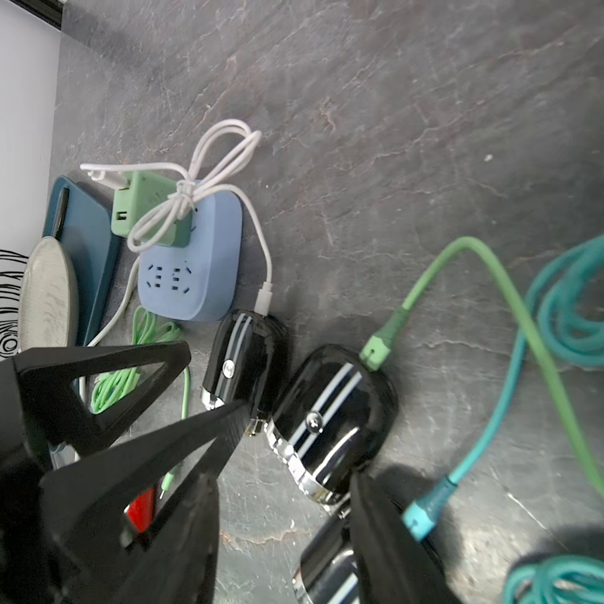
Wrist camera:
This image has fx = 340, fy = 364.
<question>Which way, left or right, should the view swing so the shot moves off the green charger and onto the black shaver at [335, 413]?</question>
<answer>Right.</answer>
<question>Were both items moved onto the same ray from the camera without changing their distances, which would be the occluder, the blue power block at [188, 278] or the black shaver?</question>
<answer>The black shaver.</answer>
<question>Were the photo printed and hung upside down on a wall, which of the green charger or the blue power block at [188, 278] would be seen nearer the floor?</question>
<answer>The green charger.</answer>
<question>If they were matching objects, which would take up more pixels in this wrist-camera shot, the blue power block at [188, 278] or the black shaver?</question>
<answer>The black shaver.</answer>
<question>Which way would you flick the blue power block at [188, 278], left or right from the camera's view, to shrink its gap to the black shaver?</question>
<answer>Right.</answer>
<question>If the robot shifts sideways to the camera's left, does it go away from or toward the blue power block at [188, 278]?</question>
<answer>Toward.</answer>
